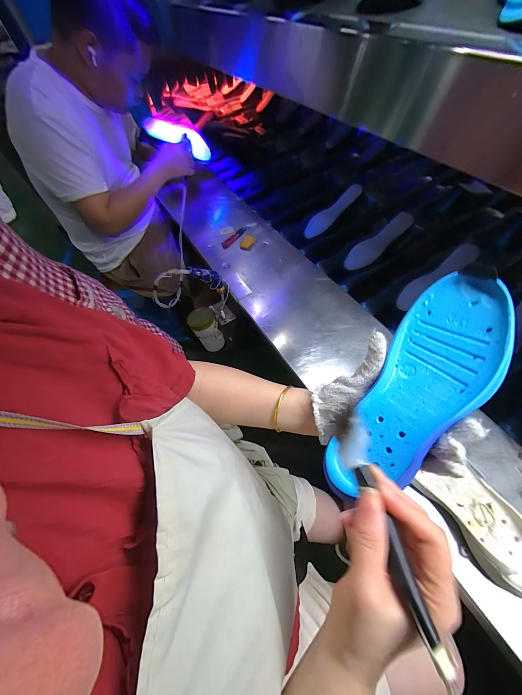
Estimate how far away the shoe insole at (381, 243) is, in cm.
74.5
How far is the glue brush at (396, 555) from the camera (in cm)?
18.9
